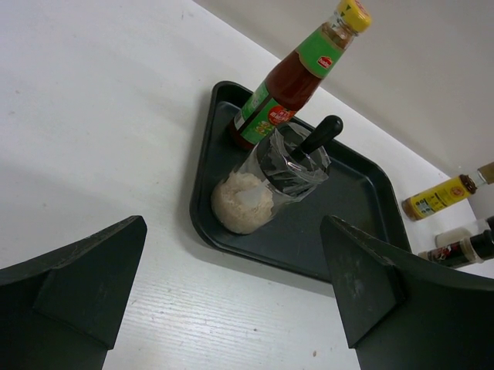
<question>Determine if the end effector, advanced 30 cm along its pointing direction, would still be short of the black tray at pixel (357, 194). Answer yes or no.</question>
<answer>no</answer>
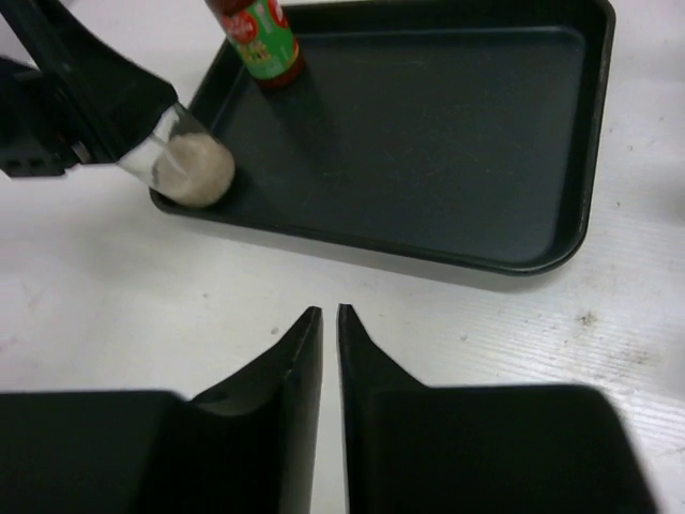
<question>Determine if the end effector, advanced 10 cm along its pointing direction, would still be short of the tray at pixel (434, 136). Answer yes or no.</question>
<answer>yes</answer>
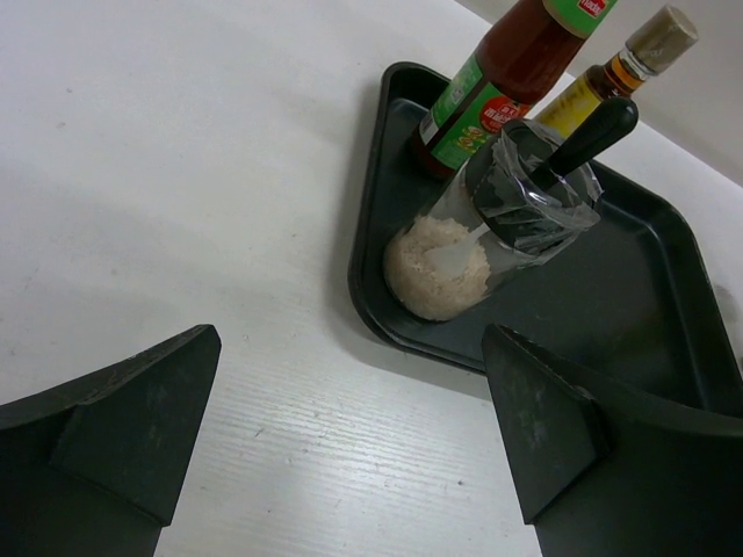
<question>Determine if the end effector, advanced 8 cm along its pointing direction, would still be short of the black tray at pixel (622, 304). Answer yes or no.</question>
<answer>yes</answer>
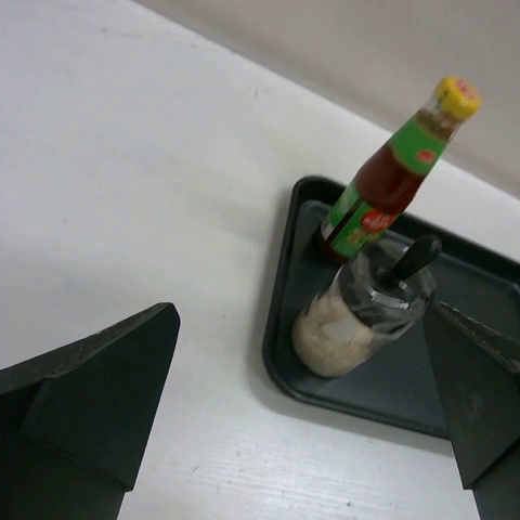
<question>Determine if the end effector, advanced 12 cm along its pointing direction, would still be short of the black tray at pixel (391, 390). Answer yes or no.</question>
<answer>no</answer>
